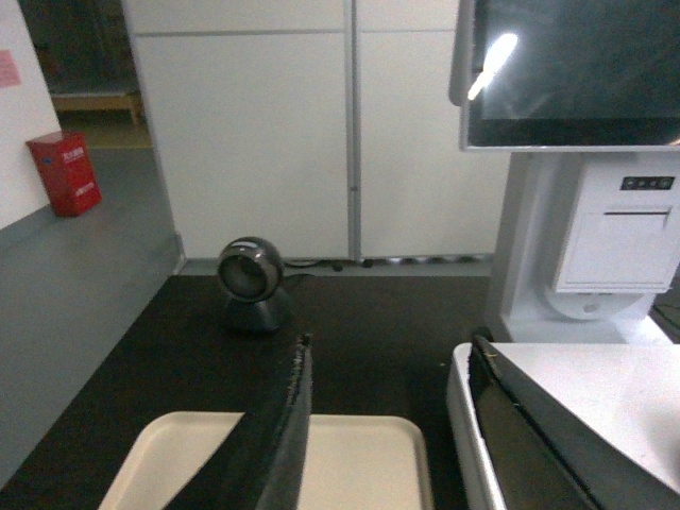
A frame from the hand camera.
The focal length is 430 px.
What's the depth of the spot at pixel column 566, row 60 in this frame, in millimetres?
361 millimetres
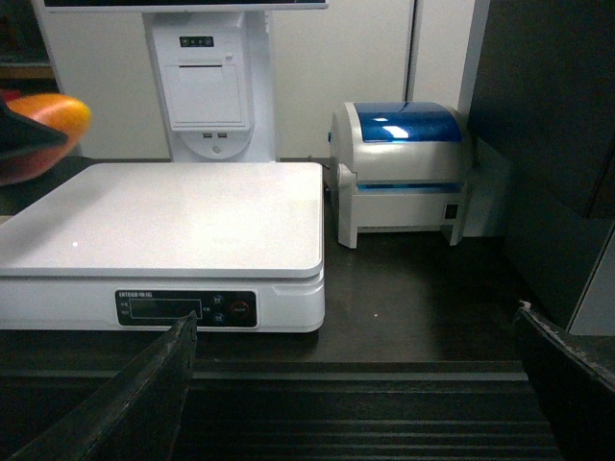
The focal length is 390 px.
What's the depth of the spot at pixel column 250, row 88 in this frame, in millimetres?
590 millimetres
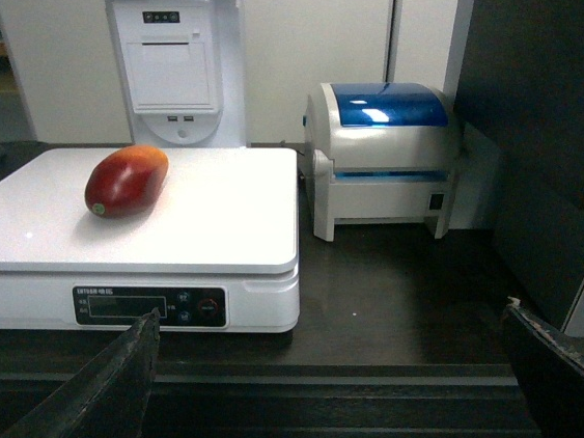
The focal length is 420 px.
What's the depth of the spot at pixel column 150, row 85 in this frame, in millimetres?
581 millimetres
